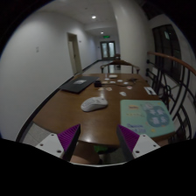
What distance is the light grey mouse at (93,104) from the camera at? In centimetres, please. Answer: 33.7 cm
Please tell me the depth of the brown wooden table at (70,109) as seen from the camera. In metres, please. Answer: 0.357 m
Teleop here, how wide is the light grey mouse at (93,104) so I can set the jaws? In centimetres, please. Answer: 6.4 cm
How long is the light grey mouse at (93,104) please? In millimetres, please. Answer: 124 mm
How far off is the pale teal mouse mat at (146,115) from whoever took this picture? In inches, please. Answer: 10.6 in
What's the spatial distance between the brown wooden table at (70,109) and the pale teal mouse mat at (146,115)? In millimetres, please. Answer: 351 mm
